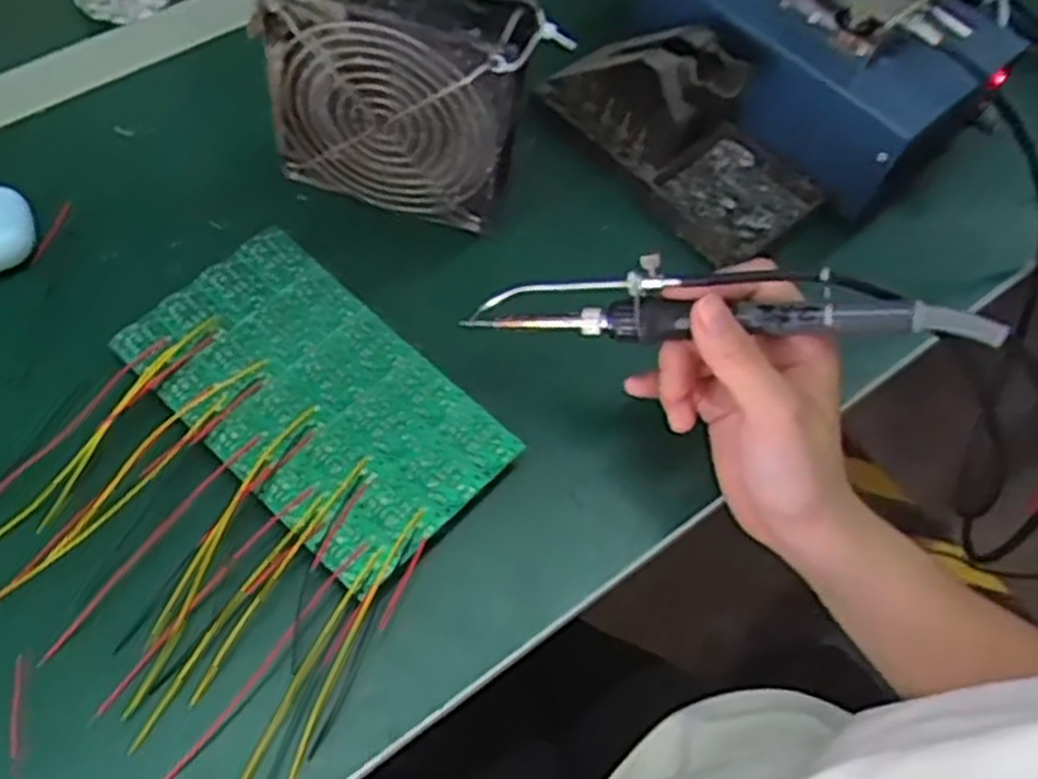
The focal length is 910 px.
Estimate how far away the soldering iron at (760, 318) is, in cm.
37.9
